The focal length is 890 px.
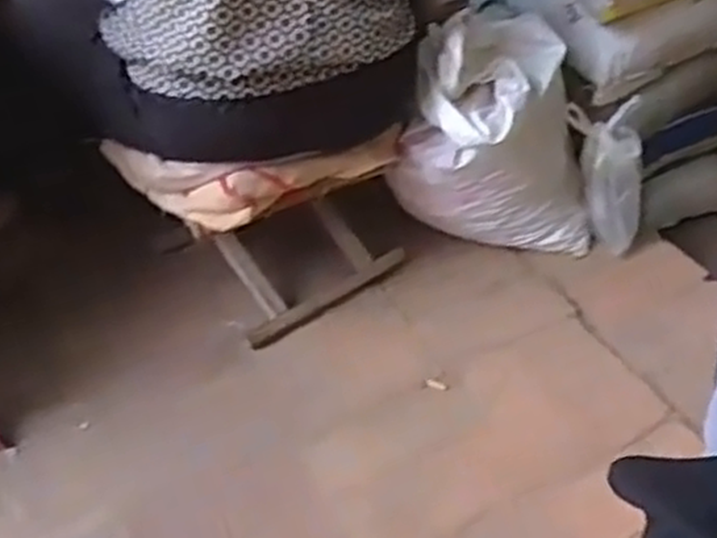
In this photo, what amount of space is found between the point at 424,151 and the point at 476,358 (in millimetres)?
317

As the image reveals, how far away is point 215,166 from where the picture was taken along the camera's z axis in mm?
1211

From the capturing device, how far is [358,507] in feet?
3.65

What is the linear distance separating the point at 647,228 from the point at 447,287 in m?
0.37

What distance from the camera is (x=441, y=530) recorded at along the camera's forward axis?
1079mm

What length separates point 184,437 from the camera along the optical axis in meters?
1.23

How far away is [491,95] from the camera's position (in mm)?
1271

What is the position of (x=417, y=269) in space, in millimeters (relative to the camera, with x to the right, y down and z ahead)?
(105, -2, 1482)

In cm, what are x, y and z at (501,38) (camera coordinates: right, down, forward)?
(22.7, -36.0, 135.4)

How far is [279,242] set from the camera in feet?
4.57

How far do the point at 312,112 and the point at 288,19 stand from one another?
0.20 metres

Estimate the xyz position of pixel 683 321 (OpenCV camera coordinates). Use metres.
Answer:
(0.494, 0.080, 1.292)

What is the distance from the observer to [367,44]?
113.0cm

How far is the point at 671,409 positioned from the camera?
3.920 ft

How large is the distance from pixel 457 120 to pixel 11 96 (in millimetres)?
676

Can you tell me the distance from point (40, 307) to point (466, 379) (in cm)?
68.2

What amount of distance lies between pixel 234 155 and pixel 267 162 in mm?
69

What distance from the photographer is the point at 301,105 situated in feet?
4.12
